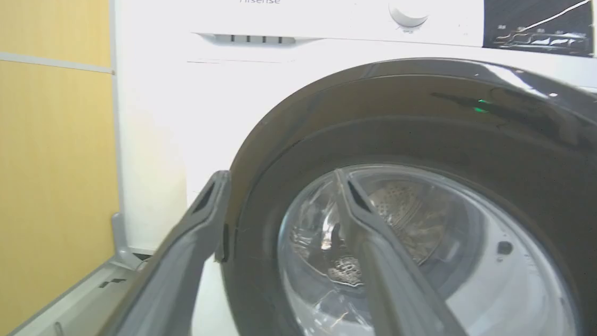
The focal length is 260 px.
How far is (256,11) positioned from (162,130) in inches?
27.00

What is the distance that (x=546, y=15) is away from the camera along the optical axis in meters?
0.332

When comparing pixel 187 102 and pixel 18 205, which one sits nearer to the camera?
pixel 187 102

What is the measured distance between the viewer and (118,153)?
90.7cm

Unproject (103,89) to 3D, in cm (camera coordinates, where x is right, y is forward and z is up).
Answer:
(-65.0, 82.2, 26.0)

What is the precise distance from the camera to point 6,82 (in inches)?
21.13

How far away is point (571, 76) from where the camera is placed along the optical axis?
0.344 meters

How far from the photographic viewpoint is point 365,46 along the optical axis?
0.340m

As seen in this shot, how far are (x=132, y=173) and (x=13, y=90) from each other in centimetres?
42.7

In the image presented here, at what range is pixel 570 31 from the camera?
0.333 meters

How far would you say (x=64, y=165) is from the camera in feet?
2.382

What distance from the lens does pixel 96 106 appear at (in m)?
0.803

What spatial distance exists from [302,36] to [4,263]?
0.890m

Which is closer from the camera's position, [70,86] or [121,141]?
[70,86]

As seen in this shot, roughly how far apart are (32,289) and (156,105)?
645 millimetres

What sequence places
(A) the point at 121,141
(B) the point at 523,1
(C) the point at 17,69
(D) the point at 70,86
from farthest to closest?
(A) the point at 121,141 > (D) the point at 70,86 > (C) the point at 17,69 > (B) the point at 523,1

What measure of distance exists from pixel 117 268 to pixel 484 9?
1.280m

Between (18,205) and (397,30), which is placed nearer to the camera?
(397,30)

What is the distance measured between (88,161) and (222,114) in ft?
2.417

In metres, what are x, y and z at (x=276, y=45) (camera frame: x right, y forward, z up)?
(-0.029, 0.343, 0.164)

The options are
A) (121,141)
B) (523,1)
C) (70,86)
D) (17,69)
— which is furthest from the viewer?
(121,141)

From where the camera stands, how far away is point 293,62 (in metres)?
0.345

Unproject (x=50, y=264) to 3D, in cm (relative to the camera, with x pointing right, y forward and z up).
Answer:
(-74.1, 72.5, -29.1)
